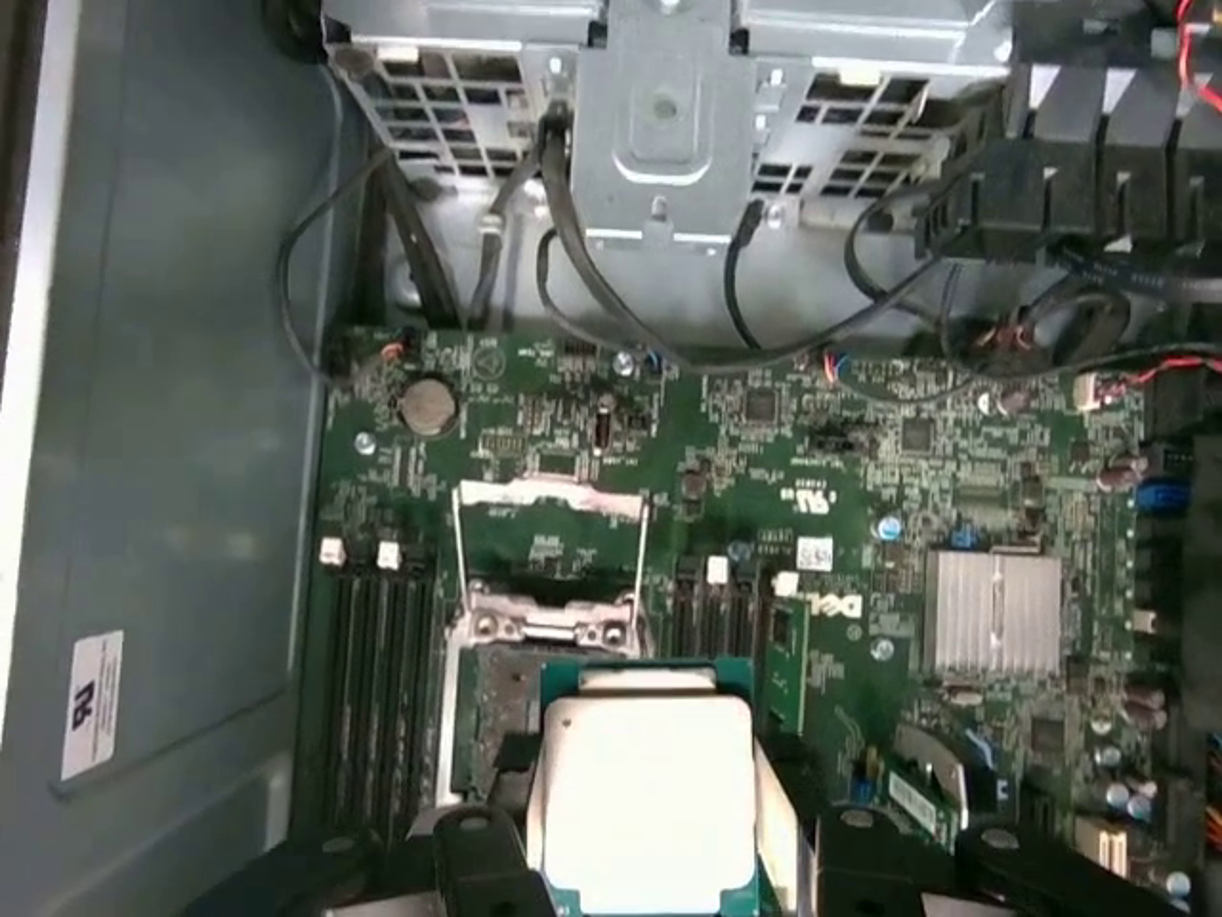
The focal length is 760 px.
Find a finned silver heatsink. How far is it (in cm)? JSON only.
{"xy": [993, 612], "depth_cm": 26.4}
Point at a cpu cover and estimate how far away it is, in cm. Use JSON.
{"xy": [550, 551], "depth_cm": 27.9}
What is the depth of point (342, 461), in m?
0.283
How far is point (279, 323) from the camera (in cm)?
24.9
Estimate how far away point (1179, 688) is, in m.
0.263
